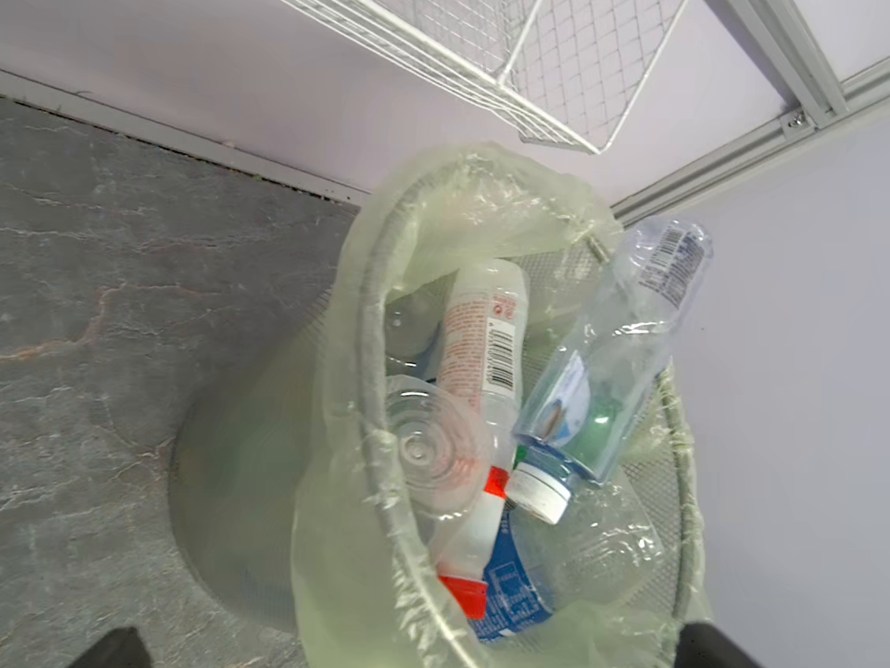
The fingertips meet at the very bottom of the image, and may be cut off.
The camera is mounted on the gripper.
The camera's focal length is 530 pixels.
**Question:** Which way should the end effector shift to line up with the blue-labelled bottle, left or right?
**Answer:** Right.

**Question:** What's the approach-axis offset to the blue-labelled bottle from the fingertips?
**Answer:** 8.1 inches.

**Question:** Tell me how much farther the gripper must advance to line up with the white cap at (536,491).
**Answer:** 6.5 inches.

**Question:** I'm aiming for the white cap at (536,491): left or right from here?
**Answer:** Right.

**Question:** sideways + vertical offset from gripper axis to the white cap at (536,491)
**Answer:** 3.0 inches to the right and 4.0 inches down.

